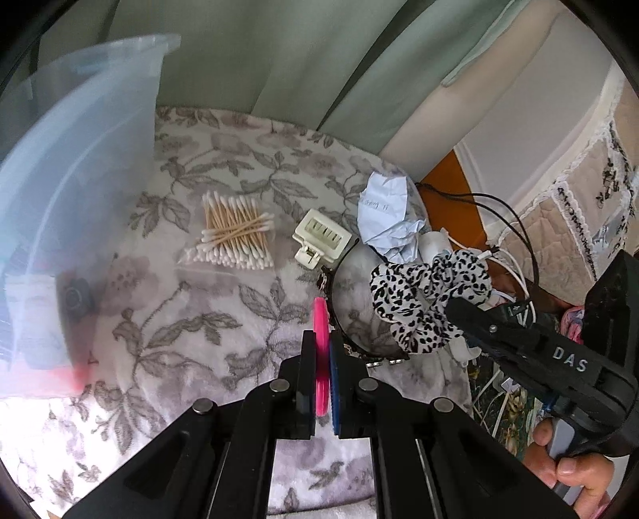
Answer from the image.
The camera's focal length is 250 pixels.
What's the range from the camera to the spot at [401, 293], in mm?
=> Depth: 174 mm.
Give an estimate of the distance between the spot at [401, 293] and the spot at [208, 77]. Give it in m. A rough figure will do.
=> Straight line: 0.37 m.
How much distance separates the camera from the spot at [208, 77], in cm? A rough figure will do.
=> Roughly 24 cm from the viewpoint.
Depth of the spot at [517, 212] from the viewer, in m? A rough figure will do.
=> That's 0.24 m.
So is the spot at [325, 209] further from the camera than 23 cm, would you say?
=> yes
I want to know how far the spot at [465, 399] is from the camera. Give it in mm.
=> Around 249 mm.
